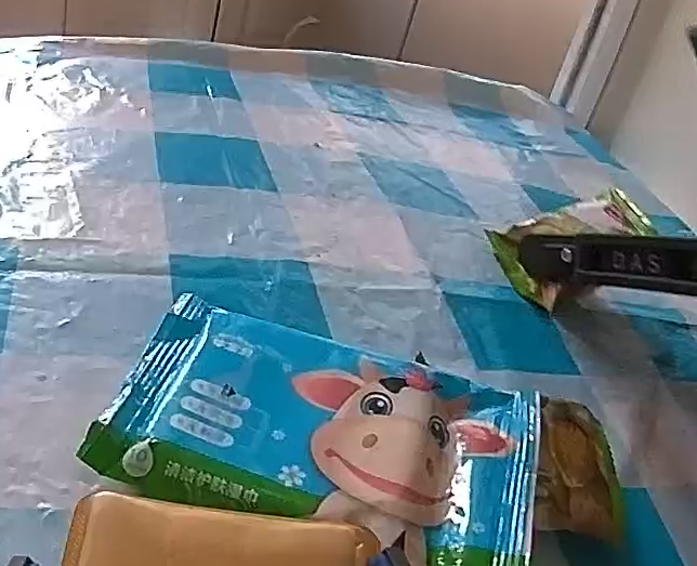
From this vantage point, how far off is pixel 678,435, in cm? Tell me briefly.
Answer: It's 25.7 cm away.
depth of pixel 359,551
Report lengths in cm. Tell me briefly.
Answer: 11.8 cm, roughly.
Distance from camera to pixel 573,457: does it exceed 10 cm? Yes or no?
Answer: yes
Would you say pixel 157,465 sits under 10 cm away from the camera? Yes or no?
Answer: no
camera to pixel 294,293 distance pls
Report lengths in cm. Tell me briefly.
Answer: Depth: 24.8 cm.
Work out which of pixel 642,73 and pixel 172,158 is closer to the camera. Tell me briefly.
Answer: Pretty sure it's pixel 172,158.
